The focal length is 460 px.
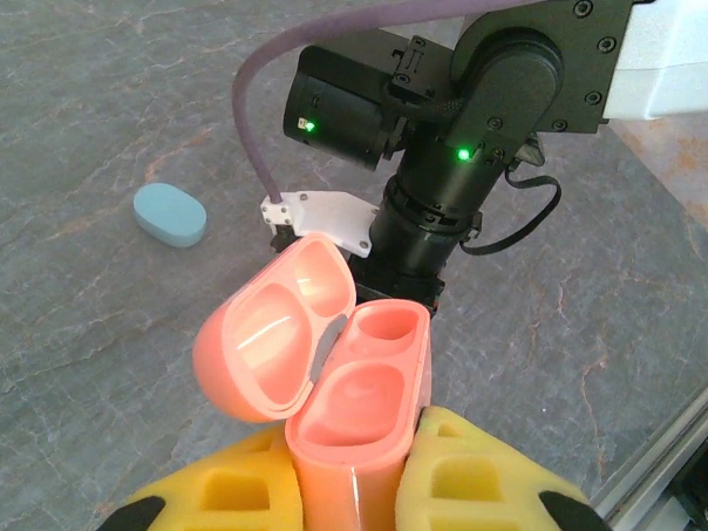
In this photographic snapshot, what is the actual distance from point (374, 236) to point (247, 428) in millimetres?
164

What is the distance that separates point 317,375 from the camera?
0.279 feet

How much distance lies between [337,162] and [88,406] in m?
0.316

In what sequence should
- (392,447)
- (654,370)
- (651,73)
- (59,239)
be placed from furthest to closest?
(654,370) → (59,239) → (651,73) → (392,447)

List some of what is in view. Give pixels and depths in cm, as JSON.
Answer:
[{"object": "open pink charging case", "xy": [352, 421], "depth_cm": 7.8}, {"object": "salmon-pink case", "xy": [358, 444], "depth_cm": 7.3}, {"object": "light blue case", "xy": [169, 215], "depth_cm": 36.3}]

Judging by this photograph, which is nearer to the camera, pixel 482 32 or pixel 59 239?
pixel 482 32

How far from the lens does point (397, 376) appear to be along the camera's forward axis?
0.087 meters

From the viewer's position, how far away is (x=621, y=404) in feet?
1.465

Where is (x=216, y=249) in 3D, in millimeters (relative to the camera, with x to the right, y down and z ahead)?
(-117, -14, 389)

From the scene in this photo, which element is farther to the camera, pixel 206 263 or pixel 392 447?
pixel 206 263

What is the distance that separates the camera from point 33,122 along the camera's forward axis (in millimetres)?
393

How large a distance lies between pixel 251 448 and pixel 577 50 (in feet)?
0.634

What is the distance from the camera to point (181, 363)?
33.4 cm

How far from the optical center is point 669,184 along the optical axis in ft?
2.342

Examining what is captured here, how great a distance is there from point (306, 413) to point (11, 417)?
0.992 ft

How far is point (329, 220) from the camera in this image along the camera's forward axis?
31.5cm

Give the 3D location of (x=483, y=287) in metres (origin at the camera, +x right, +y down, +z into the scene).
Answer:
(0.129, 0.022, 0.463)

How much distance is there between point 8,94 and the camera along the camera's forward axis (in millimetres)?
398
